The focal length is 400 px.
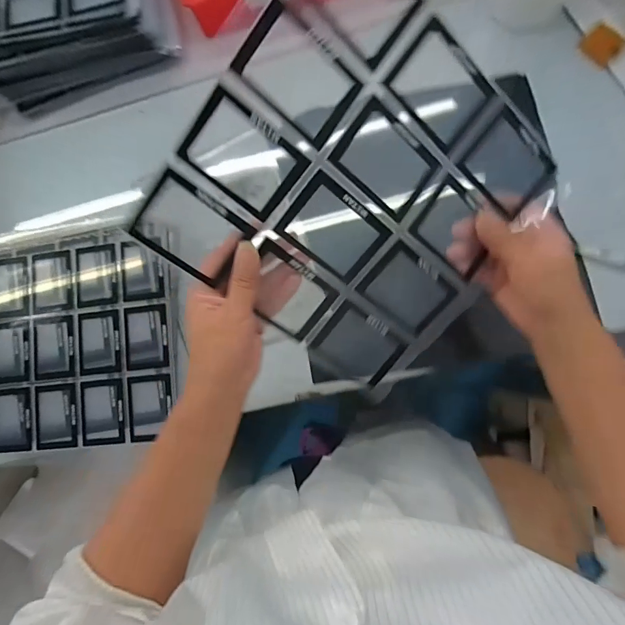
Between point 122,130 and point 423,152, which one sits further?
point 122,130

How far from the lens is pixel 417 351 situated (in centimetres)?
39.9

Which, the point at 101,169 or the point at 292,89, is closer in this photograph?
the point at 292,89

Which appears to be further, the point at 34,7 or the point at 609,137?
the point at 609,137

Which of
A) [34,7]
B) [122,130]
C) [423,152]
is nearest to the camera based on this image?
[423,152]

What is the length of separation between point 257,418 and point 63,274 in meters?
0.912

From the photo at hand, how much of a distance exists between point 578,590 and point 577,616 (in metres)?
0.013

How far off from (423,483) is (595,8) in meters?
0.643

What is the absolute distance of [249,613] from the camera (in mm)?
229

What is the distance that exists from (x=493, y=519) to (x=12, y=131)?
0.882 m

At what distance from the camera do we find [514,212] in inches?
14.86

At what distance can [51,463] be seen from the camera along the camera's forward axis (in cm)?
81.1

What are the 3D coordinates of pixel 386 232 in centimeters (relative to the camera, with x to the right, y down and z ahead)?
(6.1, -6.8, 34.4)

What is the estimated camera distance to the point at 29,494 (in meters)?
0.766

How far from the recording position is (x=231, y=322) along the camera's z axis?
0.316 metres

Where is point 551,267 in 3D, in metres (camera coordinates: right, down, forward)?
(0.197, -0.038, 0.349)

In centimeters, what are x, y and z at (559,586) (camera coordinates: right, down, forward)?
(12.6, 14.1, 21.8)

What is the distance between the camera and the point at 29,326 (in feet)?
1.749

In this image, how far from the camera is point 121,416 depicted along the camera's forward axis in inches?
20.05

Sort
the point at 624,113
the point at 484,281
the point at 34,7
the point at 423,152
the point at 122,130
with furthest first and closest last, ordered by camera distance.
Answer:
the point at 122,130, the point at 624,113, the point at 34,7, the point at 484,281, the point at 423,152

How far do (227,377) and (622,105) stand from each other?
24.91 inches

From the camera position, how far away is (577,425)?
1.196 ft

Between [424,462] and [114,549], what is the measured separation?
1.142 feet
